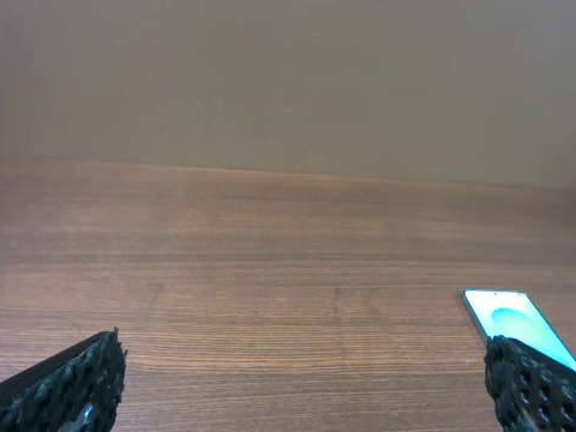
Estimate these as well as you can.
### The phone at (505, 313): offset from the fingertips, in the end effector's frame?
Right: 18.6 centimetres, down: 17.6 centimetres, forward: 22.4 centimetres

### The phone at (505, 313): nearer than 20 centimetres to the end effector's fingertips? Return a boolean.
False

